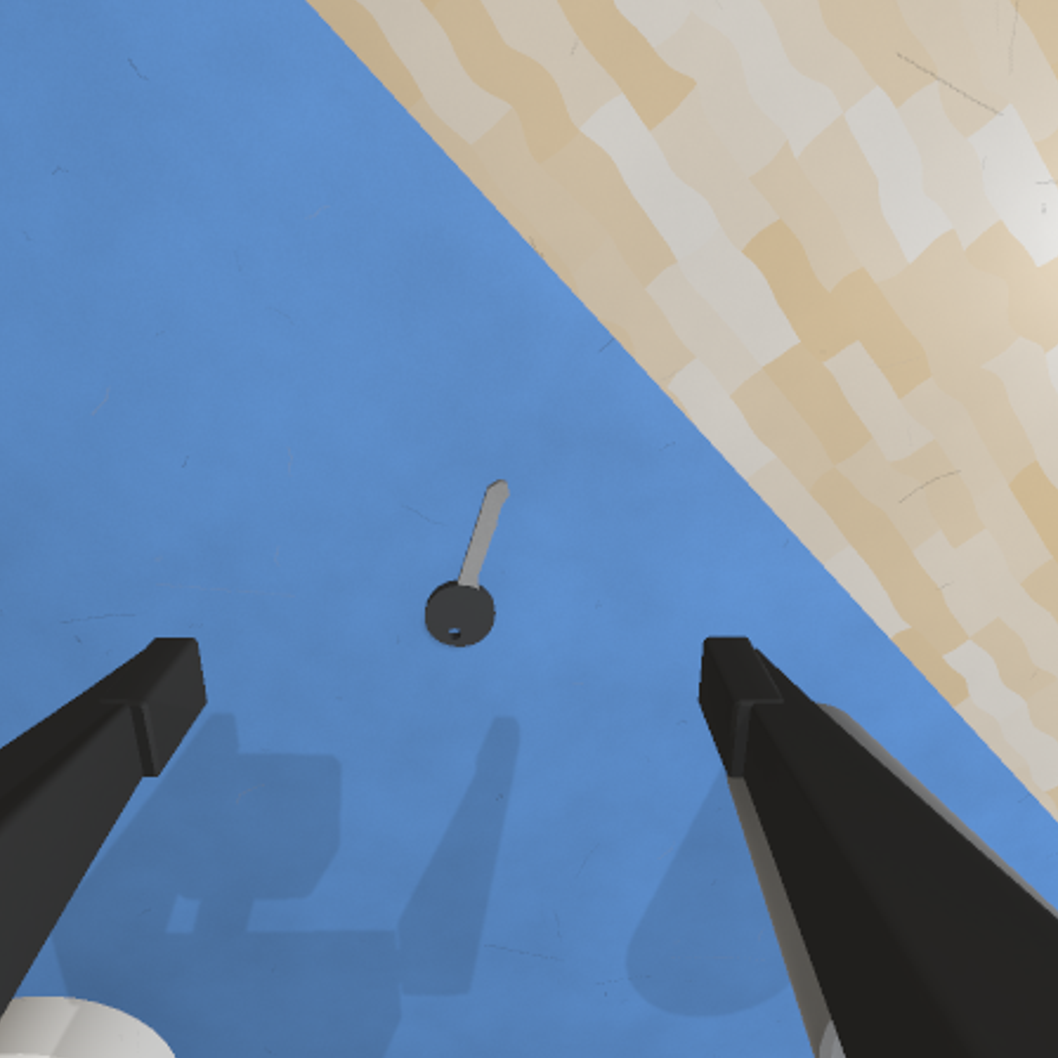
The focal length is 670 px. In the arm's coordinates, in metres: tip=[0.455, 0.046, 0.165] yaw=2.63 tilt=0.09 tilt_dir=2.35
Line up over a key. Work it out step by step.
Key: at (466, 591)
Spot straight below the gripper: (450, 465)
Offset right in the image ~ 0.003 m
Offset up in the image ~ -0.037 m
Image right, in the arm's axes = (cos(yaw), sin(yaw)) = (cos(2.63), sin(2.63)) = (-0.872, 0.490)
Image up, in the arm's axes = (-sin(yaw), cos(yaw)) = (-0.490, -0.872)
Move = offset right * image right + offset up * image up = 0.003 * (-0.872, 0.490) + (-0.037) * (-0.490, -0.872) = (0.016, 0.034) m
New position = tip + move = (0.455, 0.046) + (0.016, 0.034) = (0.471, 0.080) m
Length of the move = sqrt(0.016**2 + 0.034**2) = 0.038 m
Lined up already (within 0.02 m)? 0.038 >= 0.02, so no
